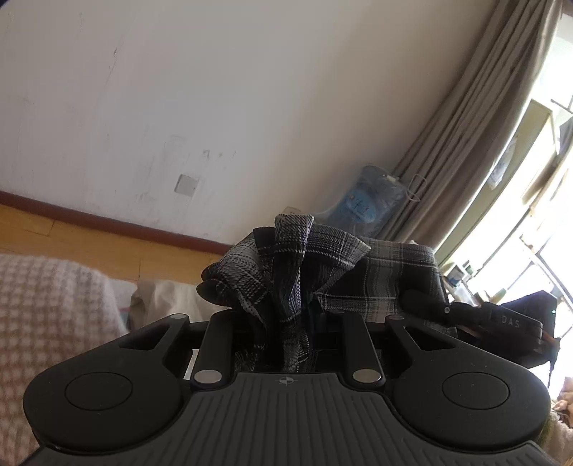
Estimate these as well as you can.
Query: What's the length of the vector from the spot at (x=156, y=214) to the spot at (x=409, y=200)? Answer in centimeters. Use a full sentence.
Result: The spot at (x=156, y=214) and the spot at (x=409, y=200) sit about 104.0 centimeters from each other.
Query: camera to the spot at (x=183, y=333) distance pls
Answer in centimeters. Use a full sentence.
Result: The estimated depth of the spot at (x=183, y=333) from the camera is 8.4 centimeters.
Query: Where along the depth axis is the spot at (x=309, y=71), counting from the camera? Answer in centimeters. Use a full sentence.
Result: The camera is separated from the spot at (x=309, y=71) by 80.7 centimeters.
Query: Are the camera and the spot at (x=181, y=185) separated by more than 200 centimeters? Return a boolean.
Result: False
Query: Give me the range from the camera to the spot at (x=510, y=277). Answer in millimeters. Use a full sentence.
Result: From the lens, the spot at (x=510, y=277) is about 1443 millimeters away.
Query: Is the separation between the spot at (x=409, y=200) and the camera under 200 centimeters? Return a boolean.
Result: True
